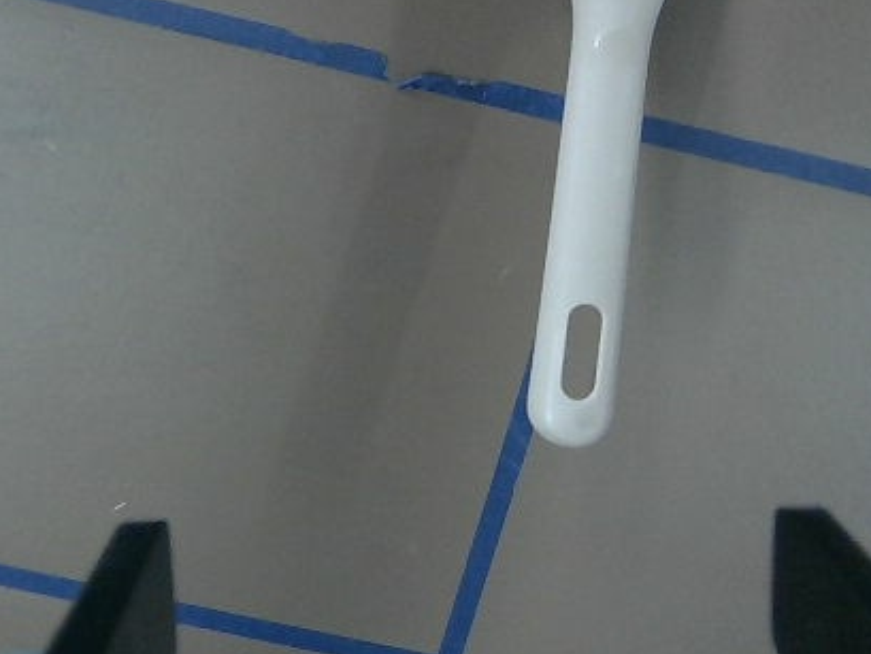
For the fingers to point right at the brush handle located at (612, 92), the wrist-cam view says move up.
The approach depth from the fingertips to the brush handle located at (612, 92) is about 13 cm.
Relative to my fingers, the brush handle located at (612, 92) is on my right.
